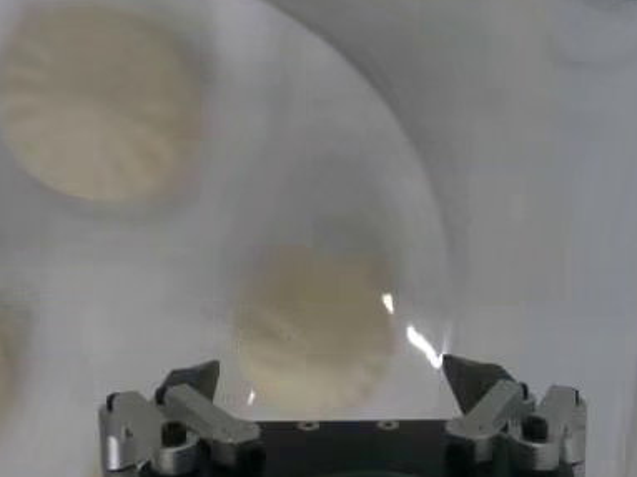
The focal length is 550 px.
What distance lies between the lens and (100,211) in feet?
0.81

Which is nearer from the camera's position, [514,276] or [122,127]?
[122,127]

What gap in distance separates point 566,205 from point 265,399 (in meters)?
0.21

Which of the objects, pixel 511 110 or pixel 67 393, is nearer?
pixel 67 393

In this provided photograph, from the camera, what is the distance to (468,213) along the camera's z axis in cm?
31.6

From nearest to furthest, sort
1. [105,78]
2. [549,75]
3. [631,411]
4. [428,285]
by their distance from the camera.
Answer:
[105,78]
[428,285]
[549,75]
[631,411]

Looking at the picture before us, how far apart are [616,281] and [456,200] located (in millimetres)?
132

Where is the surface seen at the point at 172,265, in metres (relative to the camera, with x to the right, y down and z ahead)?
(-0.070, 0.013, 0.259)

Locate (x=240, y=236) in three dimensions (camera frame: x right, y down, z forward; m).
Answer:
(-0.038, -0.001, 0.268)

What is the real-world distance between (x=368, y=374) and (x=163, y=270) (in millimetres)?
121

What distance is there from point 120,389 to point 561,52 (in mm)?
311

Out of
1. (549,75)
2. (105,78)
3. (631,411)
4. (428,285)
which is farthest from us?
(631,411)

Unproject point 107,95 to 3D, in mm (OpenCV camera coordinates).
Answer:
(-93, -63, 241)

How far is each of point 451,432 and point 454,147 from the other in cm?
19.1

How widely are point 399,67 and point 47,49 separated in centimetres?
17.3

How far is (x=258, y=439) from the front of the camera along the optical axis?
15.2 cm

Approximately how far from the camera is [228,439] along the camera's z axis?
0.483 ft

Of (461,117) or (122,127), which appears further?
(461,117)

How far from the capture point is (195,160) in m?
0.26

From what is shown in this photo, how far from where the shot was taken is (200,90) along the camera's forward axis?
0.25m

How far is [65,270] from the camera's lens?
245mm

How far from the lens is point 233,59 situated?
0.835ft

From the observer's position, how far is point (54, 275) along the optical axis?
9.57 inches
